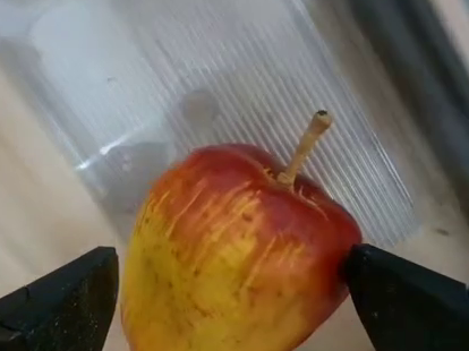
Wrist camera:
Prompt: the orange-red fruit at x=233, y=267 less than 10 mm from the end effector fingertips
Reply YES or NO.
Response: NO

